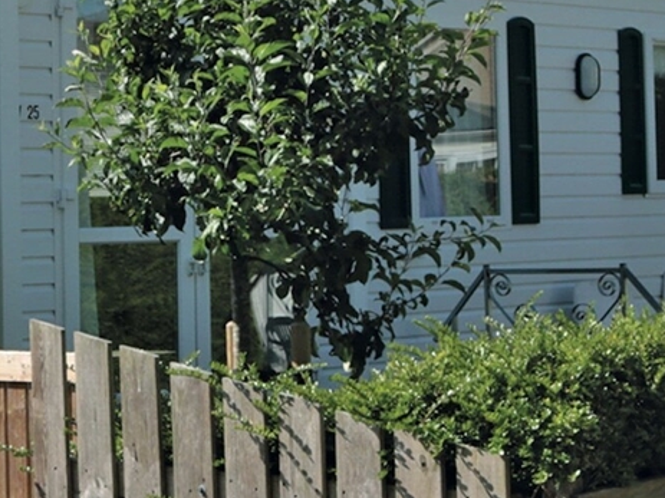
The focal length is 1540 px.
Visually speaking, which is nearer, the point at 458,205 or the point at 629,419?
the point at 629,419

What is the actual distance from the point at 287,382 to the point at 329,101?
4.06 feet

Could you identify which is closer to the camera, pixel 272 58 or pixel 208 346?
pixel 272 58

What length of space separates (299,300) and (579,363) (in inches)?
58.3

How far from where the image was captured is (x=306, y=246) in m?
5.65

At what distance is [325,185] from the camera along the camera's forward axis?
5500 millimetres

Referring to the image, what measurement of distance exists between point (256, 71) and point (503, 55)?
5428mm

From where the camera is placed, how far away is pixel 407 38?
5.82 m

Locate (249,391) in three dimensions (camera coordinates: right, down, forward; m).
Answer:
(-0.27, 0.46, 4.97)

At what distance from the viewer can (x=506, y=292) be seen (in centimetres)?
1054

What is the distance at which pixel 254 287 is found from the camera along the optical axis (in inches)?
380

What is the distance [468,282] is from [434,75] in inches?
187

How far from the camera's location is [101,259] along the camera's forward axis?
8.95 m

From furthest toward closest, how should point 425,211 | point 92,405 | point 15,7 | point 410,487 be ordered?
point 425,211 > point 15,7 > point 92,405 > point 410,487

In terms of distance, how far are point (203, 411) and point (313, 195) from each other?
0.88 metres

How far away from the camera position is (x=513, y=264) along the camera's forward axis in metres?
10.8

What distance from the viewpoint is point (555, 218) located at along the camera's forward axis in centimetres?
1105

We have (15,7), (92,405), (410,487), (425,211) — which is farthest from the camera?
(425,211)

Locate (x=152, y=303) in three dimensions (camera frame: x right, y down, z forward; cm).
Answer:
(-107, 32, 912)

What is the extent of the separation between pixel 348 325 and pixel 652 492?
1896 millimetres

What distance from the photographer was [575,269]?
35.9ft

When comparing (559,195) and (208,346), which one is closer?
(208,346)

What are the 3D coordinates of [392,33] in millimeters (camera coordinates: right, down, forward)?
(227, -813, 5797)
